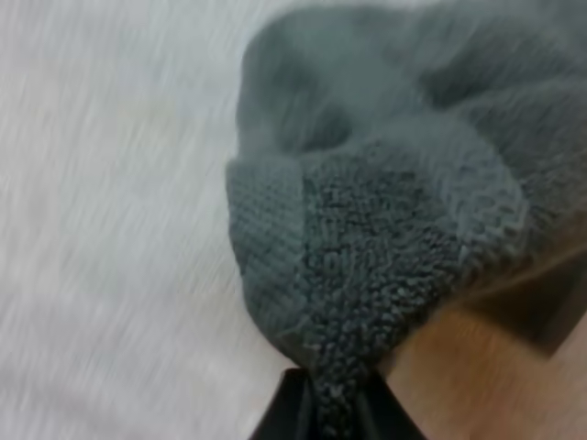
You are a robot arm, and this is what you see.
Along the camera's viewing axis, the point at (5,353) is 293 millimetres out.
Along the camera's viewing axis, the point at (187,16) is 310 millimetres out.
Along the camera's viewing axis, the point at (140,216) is 301 millimetres out.
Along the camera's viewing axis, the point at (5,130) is 299 millimetres out.
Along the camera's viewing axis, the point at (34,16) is 304 millimetres out.
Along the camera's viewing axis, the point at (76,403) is 295 millimetres out.
